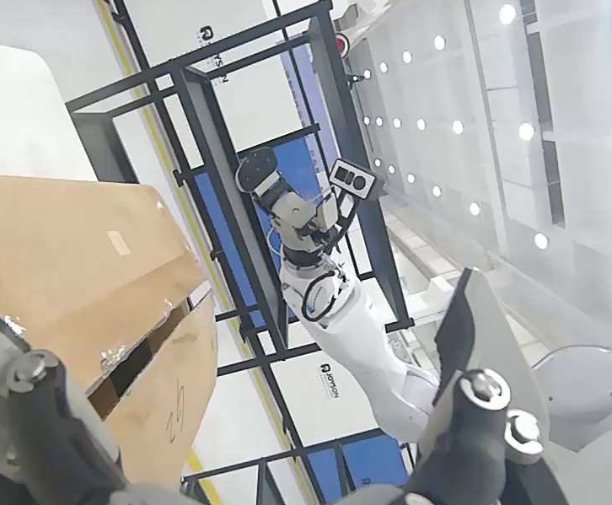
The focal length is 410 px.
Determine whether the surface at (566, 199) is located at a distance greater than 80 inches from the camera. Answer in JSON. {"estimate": true}
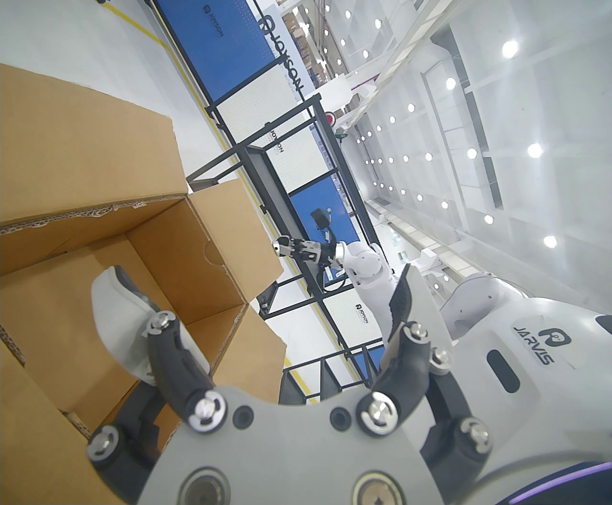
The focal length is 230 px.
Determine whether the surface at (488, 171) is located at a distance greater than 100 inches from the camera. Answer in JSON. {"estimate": true}
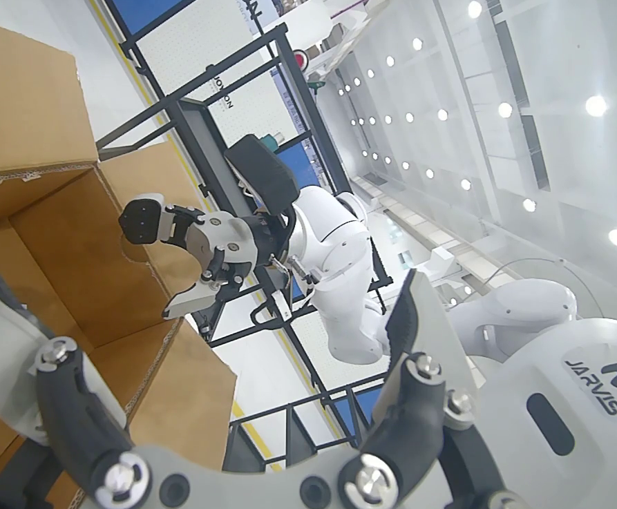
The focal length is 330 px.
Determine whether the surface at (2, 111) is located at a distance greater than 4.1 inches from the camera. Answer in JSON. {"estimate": true}
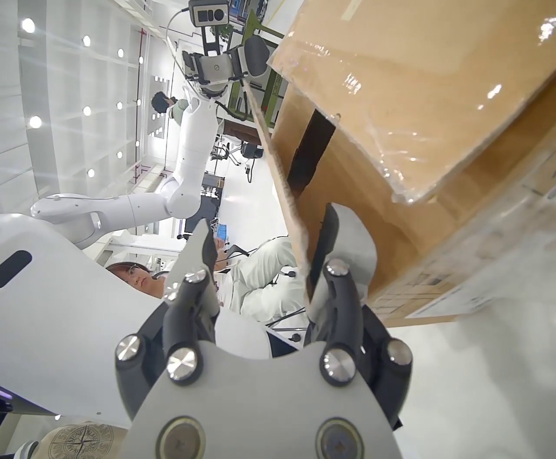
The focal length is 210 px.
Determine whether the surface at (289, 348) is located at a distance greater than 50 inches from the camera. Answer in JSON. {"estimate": false}
